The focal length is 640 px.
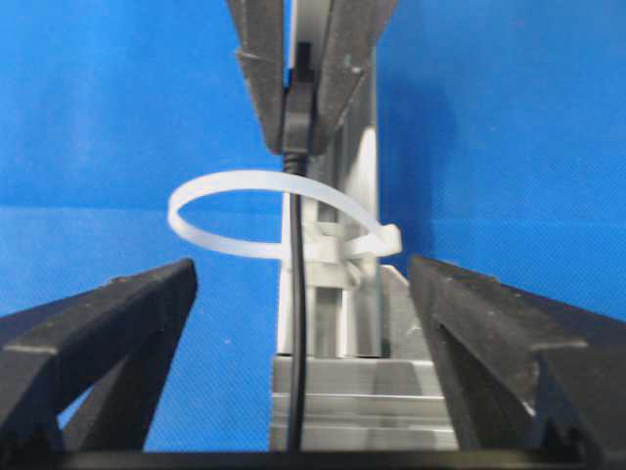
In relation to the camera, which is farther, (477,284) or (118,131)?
(118,131)

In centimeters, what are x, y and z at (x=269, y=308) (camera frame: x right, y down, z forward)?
(-1.3, 2.1, 20.6)

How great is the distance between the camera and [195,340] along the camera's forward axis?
0.663 ft

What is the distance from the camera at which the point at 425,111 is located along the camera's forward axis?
23.4 centimetres

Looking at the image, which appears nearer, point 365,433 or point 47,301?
point 365,433

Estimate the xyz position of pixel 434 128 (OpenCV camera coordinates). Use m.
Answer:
(0.046, -0.042, 0.231)

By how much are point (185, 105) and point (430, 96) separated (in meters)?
0.091

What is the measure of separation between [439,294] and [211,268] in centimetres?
9.9

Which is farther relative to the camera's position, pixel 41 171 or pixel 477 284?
pixel 41 171

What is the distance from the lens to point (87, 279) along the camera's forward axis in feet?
0.689

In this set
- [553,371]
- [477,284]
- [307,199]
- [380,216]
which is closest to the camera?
[553,371]

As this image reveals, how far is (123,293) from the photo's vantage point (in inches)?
4.48

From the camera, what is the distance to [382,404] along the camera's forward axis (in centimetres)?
17.0

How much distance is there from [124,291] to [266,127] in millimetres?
83

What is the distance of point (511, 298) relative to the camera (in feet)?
0.354

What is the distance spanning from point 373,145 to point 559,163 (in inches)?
2.90

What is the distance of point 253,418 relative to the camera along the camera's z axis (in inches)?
7.60

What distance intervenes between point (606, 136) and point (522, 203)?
0.043 metres

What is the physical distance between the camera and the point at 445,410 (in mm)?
170

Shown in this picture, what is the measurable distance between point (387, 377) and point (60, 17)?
19.1 cm

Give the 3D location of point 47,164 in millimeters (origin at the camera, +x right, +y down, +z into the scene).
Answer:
(-93, -28, 227)

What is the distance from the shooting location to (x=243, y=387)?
197 mm

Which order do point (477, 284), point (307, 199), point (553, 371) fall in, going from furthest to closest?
point (307, 199) → point (477, 284) → point (553, 371)
